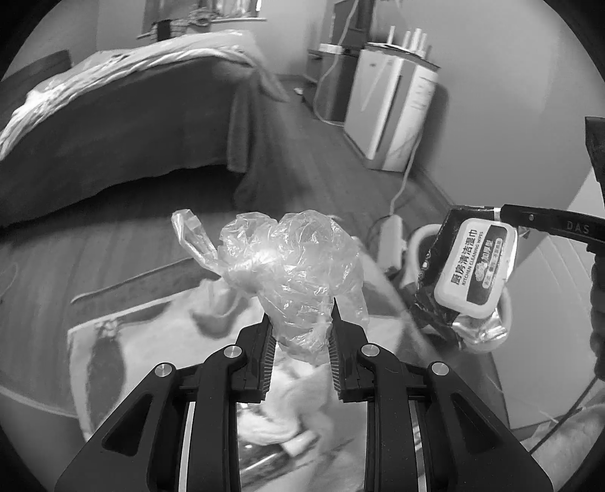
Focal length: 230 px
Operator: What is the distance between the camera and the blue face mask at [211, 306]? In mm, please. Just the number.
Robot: 260
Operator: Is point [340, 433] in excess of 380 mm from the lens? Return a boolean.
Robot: False
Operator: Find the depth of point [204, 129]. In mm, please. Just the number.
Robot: 551
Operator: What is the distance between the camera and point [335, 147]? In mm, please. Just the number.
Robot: 1155
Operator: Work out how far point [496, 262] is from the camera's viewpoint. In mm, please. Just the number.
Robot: 163
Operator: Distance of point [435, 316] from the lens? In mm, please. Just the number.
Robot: 176
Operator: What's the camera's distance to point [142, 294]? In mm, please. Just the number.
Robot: 271
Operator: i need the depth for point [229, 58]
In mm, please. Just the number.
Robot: 452
